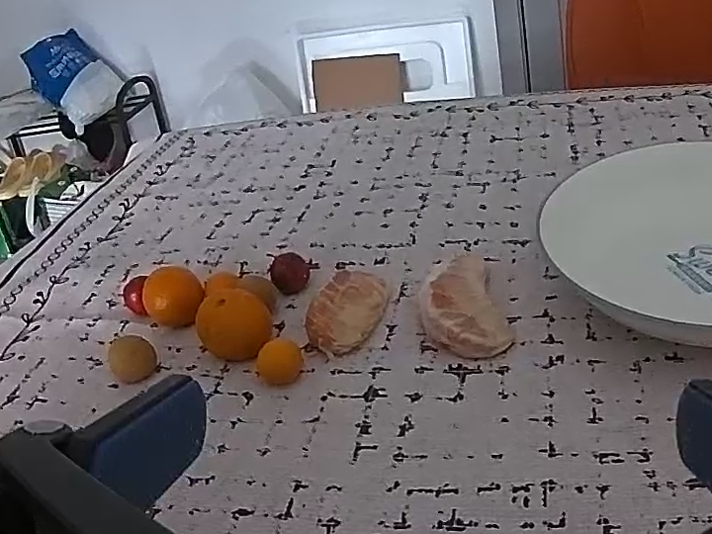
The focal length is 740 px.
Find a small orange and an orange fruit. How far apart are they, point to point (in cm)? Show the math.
Small orange: pixel (281, 359), depth ≈ 37.3 cm
Orange fruit: pixel (231, 319), depth ≈ 38.9 cm
Offset across the image ≈ 3.6 cm
Depth offset = 38.9 - 37.3 = 1.6 cm
Total distance = √(offset across the image² + depth offset²) = √(3.6² + 1.6²) = 3.9 cm
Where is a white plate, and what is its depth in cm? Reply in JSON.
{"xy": [699, 243], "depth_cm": 43.3}
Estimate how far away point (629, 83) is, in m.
0.871
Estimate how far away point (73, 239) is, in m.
0.564
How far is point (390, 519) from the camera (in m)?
0.287
